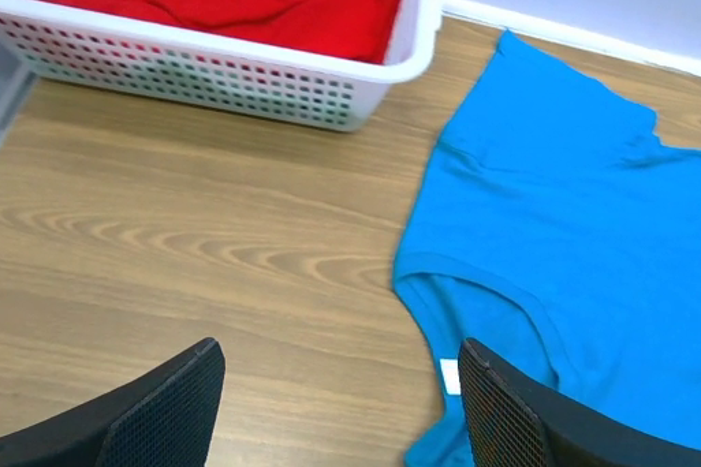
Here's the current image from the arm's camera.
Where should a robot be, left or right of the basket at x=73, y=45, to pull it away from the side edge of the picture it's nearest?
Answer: Right
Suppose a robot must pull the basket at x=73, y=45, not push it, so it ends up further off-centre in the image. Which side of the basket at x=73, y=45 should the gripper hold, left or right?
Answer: Left
